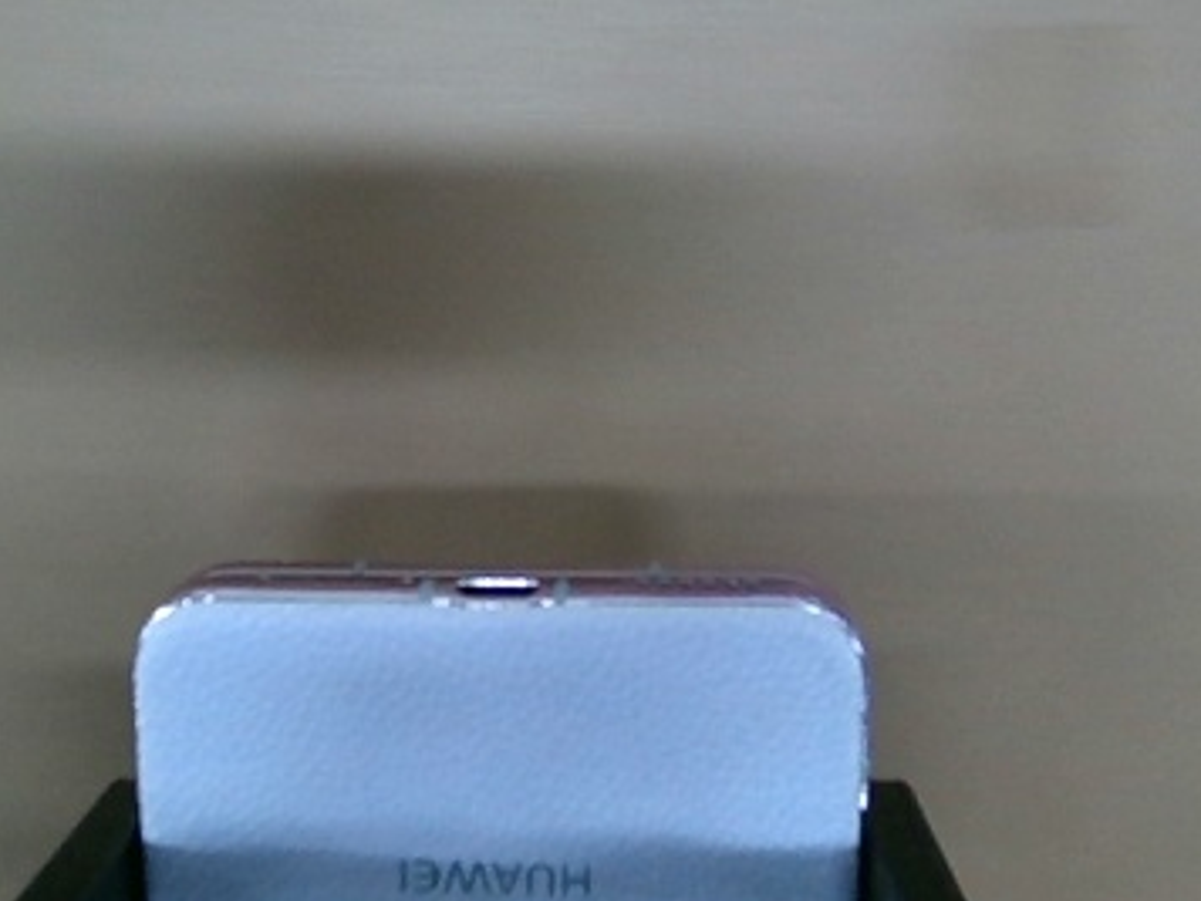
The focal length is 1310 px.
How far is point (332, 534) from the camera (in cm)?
19.5
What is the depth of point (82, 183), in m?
0.183
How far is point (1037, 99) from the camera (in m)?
0.191
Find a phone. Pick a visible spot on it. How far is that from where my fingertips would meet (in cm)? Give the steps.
Where the fingertips would meet: pixel (508, 826), depth ≈ 16.4 cm
Phone: pixel (500, 838), depth ≈ 12.9 cm
Ahead = object depth - fingertip depth = 12.9 - 16.4 = -3.5 cm
Right of the fingertips ≈ 0.1 cm
Down from the fingertips ≈ -1.2 cm
Straight-line distance = √(ahead² + right² + down²) = √((-3.5)² + 0.1² + (-1.2)²) = 3.7 cm
